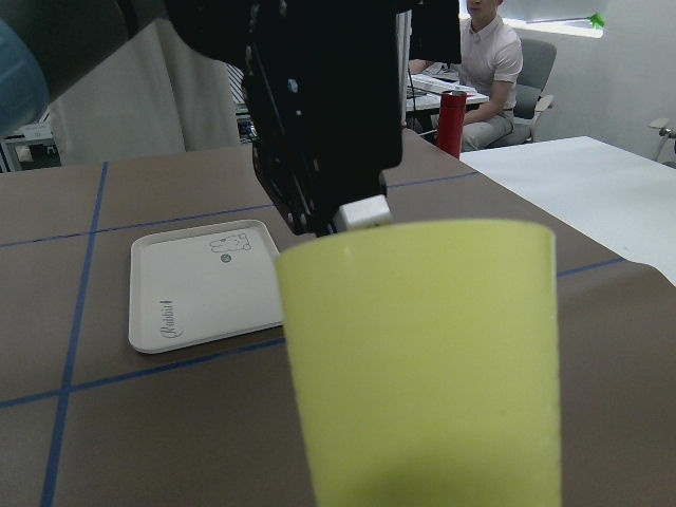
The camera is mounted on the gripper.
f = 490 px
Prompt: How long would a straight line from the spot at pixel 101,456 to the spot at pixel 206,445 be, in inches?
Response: 3.9 in

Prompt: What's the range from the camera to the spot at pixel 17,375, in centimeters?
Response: 56.3 cm

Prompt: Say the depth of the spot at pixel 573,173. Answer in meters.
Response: 1.358 m

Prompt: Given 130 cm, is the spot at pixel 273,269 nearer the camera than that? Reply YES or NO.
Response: YES

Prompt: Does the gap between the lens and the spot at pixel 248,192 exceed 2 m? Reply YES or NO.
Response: NO

